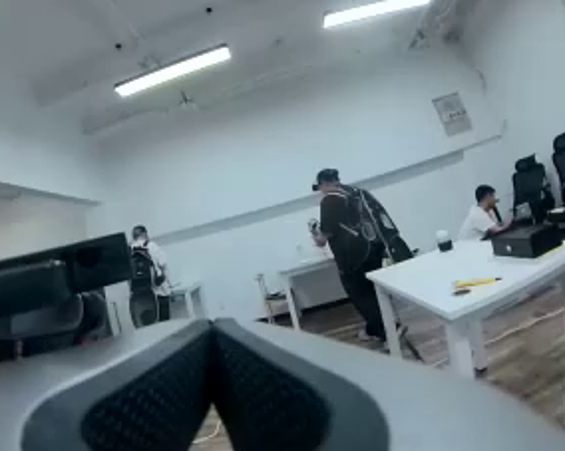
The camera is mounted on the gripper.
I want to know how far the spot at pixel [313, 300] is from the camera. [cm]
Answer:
It's 395.4 cm away.
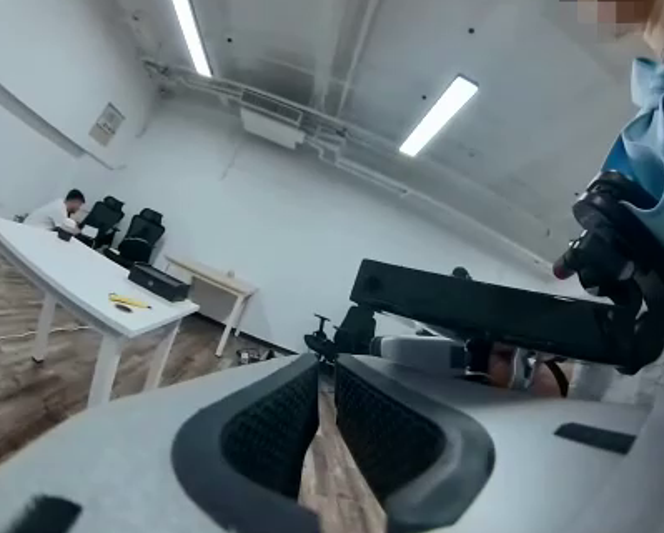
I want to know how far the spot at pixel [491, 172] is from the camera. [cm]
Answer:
It's 354.1 cm away.
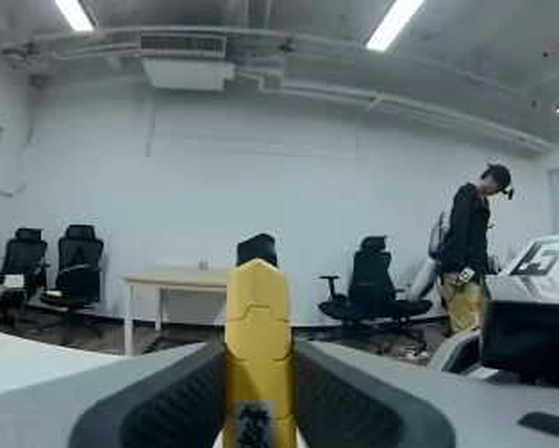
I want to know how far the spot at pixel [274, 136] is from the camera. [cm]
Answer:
It's 317.7 cm away.
